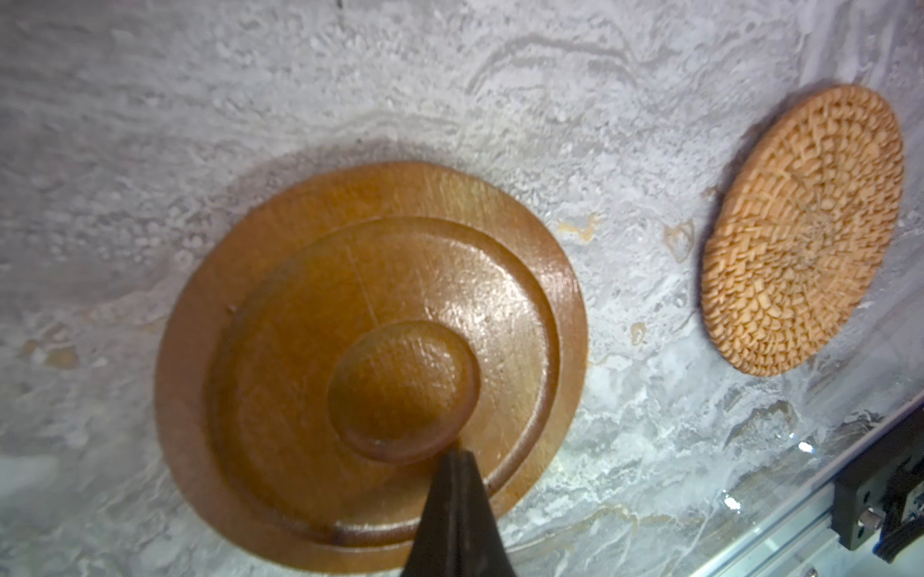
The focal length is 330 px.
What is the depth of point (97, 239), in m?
0.066
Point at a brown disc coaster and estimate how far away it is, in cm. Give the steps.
Position in the image: (369, 358)
Edges: (169, 465), (568, 263)
Size in pixels = √((568 - 169)² + (465 - 263)²) = 447 px
Actual size ≈ 10.6 cm
Depth = focal length × actual size / size in pixels = 330 × 10.6 / 447 = 7.8 cm
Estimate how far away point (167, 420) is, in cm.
6.9
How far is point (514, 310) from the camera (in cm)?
9.1
